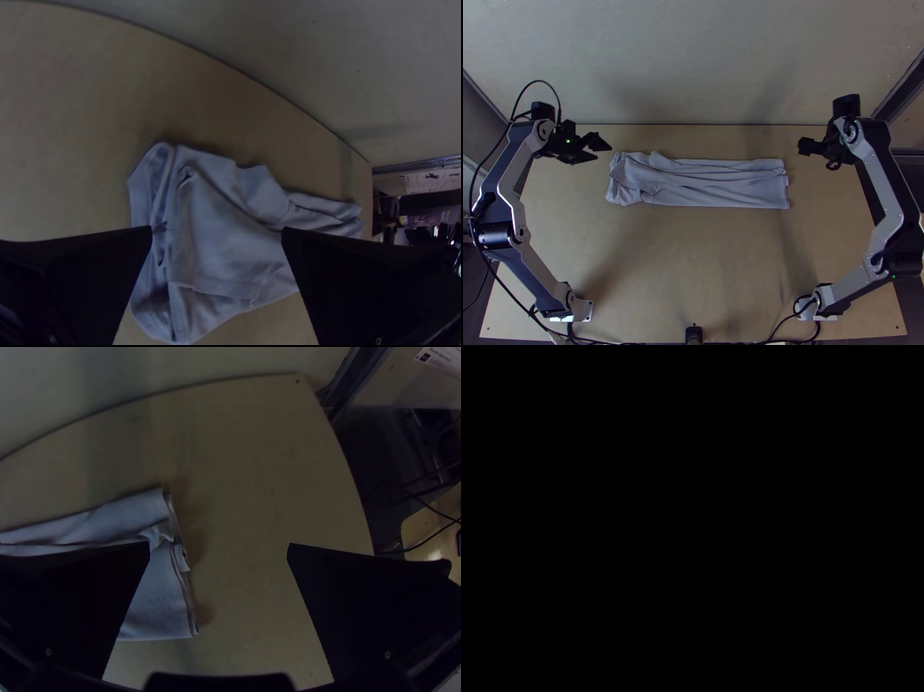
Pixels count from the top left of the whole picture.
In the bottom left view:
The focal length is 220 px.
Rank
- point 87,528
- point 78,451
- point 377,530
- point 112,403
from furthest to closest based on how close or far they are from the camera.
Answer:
point 377,530 > point 112,403 > point 78,451 > point 87,528

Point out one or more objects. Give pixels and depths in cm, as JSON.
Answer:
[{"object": "shirt", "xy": [160, 603], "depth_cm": 26.7}]

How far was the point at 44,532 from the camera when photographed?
0.259 m

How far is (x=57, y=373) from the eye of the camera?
0.192 meters

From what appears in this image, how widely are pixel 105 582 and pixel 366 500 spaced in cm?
151.9

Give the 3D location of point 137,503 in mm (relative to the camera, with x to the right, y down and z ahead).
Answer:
(-119, -18, 264)

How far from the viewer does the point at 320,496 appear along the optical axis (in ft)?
0.995

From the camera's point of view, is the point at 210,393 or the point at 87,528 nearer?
the point at 87,528

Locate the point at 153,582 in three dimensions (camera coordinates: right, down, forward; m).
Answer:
(-0.098, 0.086, 0.269)

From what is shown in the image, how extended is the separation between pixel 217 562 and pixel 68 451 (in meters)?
0.305

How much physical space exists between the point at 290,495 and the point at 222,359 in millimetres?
240

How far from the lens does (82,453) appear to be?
28.6 centimetres

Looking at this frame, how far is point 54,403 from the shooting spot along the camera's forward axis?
24.4 cm

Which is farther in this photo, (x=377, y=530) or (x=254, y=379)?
(x=377, y=530)

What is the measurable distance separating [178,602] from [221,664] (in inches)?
4.44

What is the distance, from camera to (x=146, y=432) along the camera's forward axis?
11.73 inches

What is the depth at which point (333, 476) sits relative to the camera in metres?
0.309

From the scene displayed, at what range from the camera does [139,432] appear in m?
0.297
